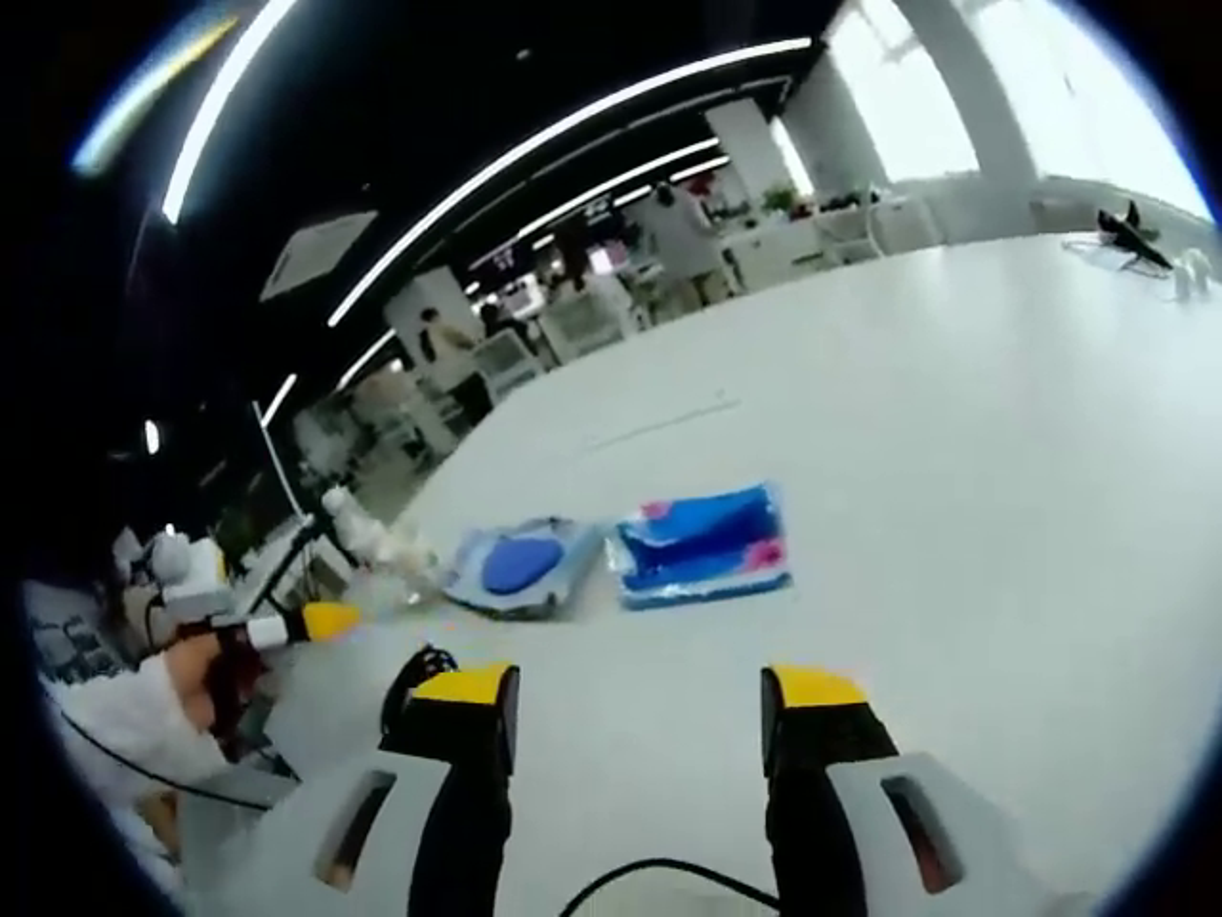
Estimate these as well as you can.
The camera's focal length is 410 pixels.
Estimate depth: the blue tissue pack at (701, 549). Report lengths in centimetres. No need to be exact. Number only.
30
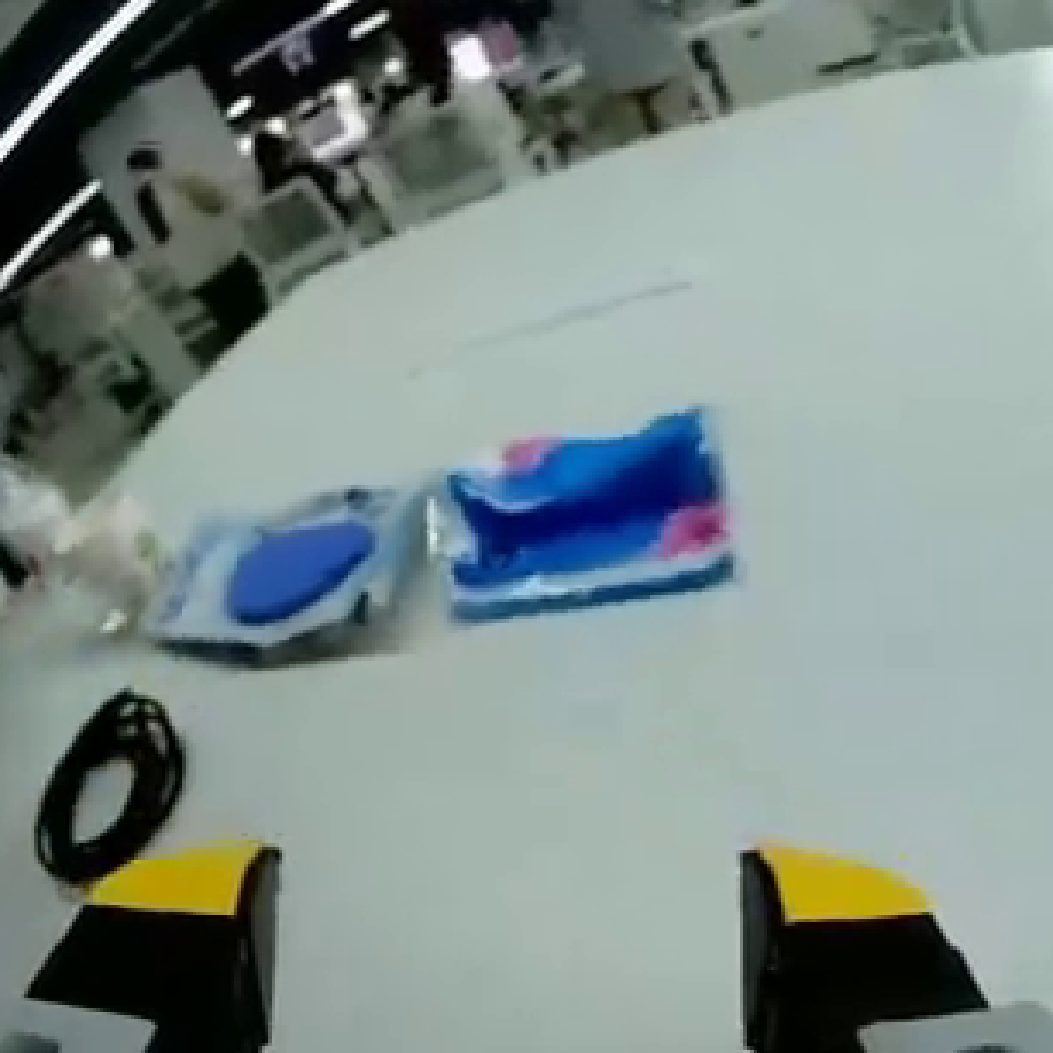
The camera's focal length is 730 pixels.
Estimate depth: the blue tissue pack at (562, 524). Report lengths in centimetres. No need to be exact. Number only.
32
